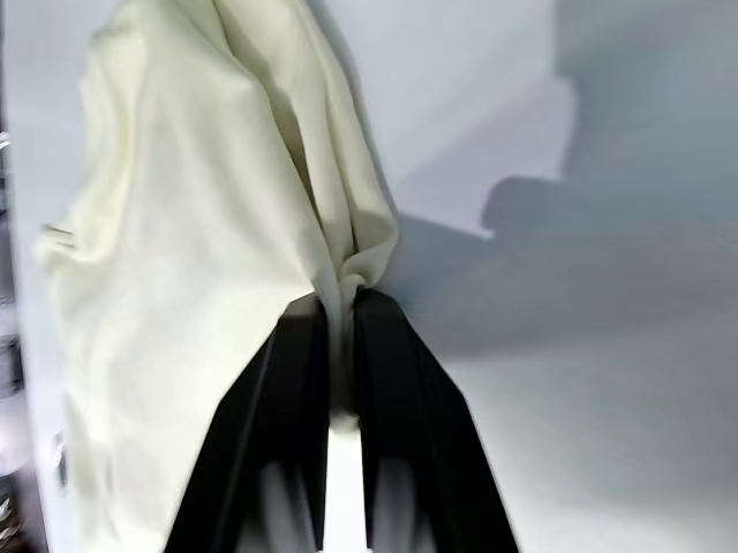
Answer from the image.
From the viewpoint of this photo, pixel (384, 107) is 93 millimeters away.
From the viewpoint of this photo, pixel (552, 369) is 76 millimeters away.
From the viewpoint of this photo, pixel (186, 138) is 120 millimeters away.
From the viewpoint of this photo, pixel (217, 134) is 108 millimeters away.
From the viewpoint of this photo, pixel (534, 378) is 78 millimeters away.
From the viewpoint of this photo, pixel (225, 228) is 112 millimeters away.
